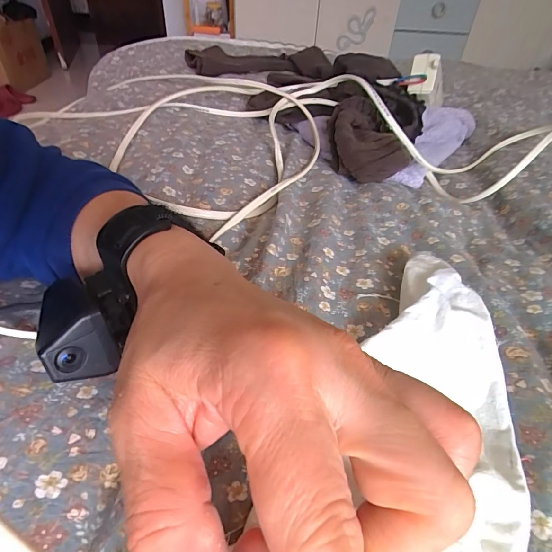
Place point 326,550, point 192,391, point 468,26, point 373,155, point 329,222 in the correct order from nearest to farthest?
point 326,550 → point 192,391 → point 329,222 → point 373,155 → point 468,26

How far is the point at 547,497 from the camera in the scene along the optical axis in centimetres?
17.1

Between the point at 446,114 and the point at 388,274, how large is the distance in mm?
374

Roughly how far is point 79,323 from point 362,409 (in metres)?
0.127

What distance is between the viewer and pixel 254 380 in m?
0.088

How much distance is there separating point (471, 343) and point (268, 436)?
0.189 meters

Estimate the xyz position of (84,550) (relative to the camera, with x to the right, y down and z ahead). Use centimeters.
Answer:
(-8.3, 11.8, 15.5)

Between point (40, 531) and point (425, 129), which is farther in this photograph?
point (425, 129)

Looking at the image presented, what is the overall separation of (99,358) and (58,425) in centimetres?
5.5

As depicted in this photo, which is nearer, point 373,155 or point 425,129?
point 373,155

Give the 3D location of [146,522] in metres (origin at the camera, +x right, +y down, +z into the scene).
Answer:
(-0.032, 0.060, 0.088)

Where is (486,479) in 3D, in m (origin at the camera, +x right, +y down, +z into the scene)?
(0.096, 0.092, 0.163)

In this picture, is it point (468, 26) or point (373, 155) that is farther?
point (468, 26)

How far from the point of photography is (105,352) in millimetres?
168

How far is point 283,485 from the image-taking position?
0.077m

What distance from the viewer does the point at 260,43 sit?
0.892 m

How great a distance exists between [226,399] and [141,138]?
434mm

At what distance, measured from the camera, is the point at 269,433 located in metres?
0.083

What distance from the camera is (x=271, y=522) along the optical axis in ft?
0.253

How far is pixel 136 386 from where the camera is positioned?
0.107 metres

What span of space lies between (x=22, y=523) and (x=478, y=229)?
419mm

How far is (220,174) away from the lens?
0.391 metres

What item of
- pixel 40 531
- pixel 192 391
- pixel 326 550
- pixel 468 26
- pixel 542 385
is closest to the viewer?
pixel 326 550
